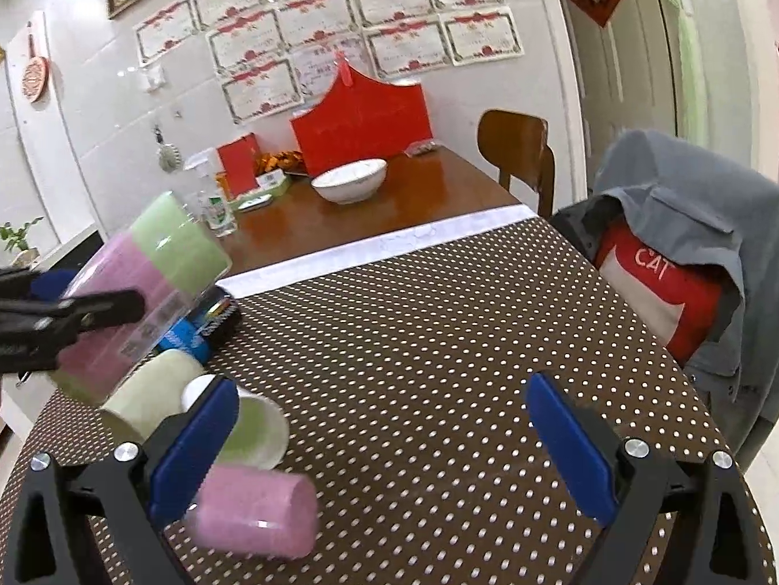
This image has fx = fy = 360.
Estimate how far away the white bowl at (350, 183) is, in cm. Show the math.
Actual size ~ 14.9 cm
Edge pixels: (317, 192), (385, 173)
Size in the image = sqrt((385 - 317)**2 + (192 - 173)**2) = 71 px
Depth = focal length * actual size / size in the image = 360 * 14.9 / 71 = 75.5 cm
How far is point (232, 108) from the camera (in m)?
1.126
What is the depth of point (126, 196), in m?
1.240
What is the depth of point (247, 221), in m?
0.870
